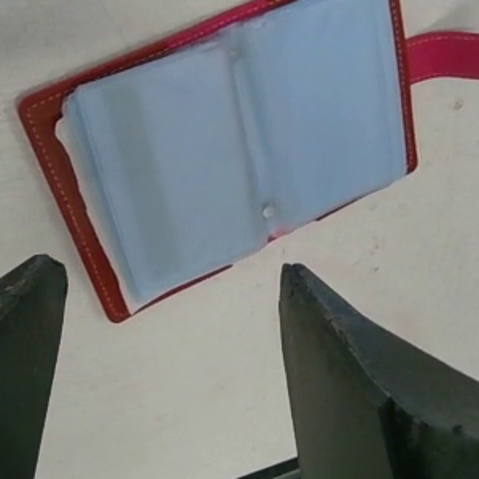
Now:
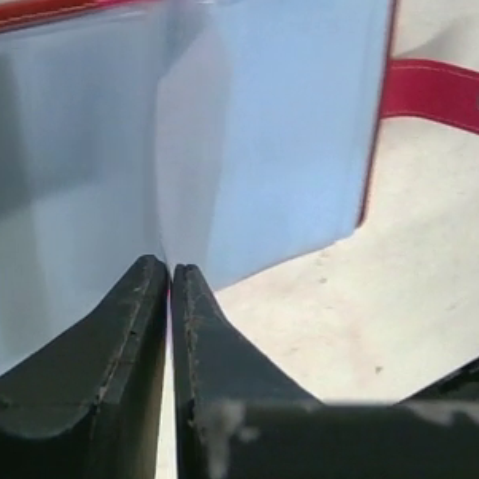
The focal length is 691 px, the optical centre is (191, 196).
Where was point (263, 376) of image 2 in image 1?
on the gripper
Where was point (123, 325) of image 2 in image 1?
on the gripper
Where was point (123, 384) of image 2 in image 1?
on the gripper
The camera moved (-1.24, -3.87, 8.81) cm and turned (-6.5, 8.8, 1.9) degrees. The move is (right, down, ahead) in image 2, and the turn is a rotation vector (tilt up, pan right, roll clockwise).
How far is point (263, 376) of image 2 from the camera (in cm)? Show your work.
In image 1: it moves with the camera, so can't triangulate
Depth ≈ 8.4 cm
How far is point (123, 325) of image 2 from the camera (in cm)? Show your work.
In image 1: it moves with the camera, so can't triangulate
Depth ≈ 10.2 cm
